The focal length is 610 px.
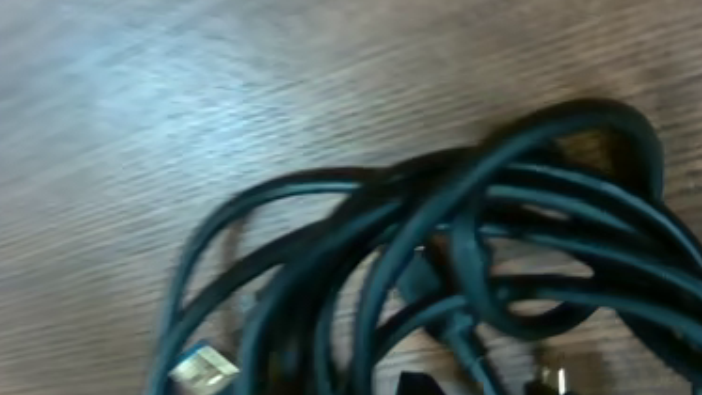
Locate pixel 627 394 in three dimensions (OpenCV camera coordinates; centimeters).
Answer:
(6.6, 4.7, 14.5)

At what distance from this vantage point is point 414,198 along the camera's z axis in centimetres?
13.7

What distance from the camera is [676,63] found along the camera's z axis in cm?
12.1

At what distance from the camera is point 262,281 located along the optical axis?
172mm

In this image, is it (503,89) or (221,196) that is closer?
(503,89)

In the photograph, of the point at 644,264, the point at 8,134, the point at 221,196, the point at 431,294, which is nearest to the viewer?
the point at 644,264

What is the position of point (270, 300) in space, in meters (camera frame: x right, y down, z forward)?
(-0.019, 0.025, 0.148)

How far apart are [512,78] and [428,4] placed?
0.025m

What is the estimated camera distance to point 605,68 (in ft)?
0.414

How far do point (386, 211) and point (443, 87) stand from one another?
1.24 inches

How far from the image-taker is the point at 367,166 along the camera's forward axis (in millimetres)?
153

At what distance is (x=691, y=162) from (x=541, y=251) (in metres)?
0.036

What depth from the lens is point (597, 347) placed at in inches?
5.68

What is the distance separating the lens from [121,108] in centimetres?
17.6

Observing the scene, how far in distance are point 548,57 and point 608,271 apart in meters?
0.047

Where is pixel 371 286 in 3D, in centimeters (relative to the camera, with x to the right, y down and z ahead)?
(0.4, 1.8, 12.7)

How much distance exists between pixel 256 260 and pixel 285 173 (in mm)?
25

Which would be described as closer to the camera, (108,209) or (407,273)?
(407,273)

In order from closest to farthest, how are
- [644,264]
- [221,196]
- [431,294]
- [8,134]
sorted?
[644,264]
[431,294]
[221,196]
[8,134]

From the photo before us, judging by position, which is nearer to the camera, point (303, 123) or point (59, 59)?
point (303, 123)

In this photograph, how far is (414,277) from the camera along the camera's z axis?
0.468 ft

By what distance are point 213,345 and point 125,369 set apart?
0.043 meters

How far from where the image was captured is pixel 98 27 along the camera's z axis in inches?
6.74
